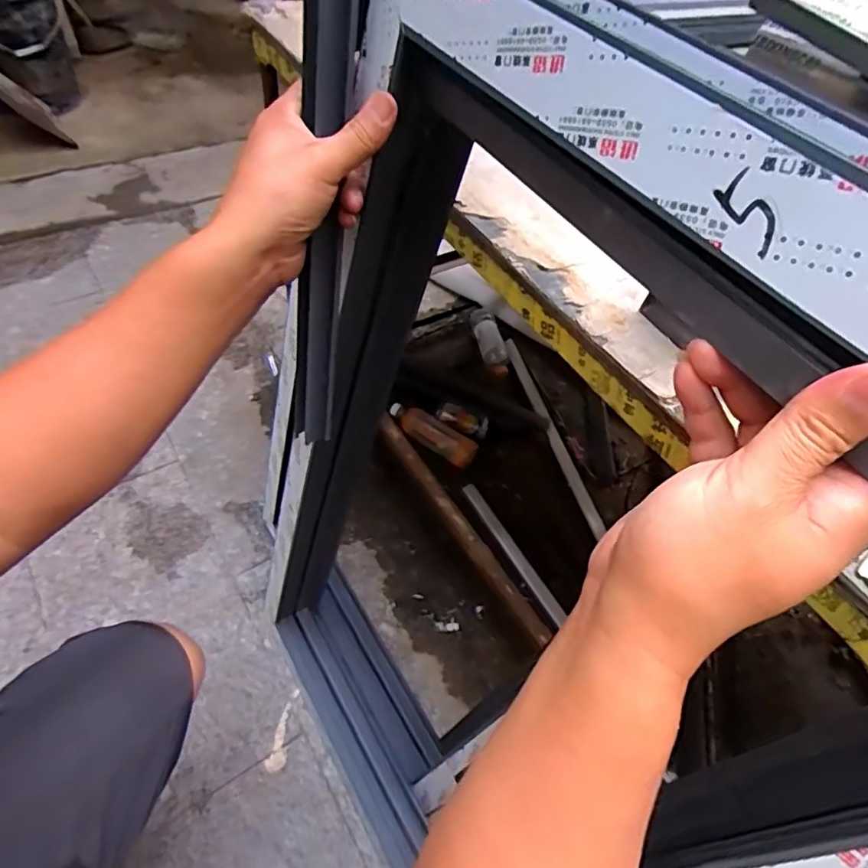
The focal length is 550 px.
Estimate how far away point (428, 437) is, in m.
1.201
